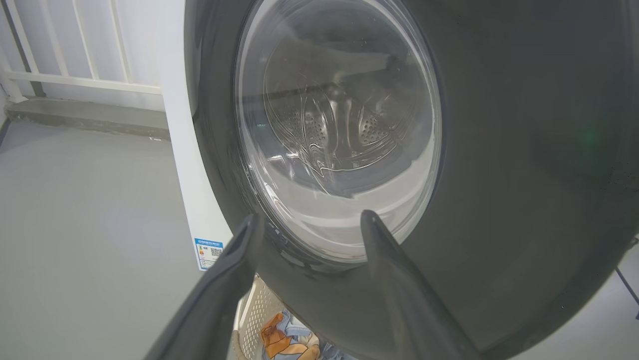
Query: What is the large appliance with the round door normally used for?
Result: Washing clothes
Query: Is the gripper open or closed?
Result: The gripper is open, with a gap between its two fingers.
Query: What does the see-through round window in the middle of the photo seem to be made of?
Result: It seems to be made of clear glass or a similar transparent material.
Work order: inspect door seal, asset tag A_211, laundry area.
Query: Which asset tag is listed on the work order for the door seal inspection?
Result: The asset tag listed is A_211.
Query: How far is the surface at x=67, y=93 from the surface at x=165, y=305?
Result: ~55.6 inches
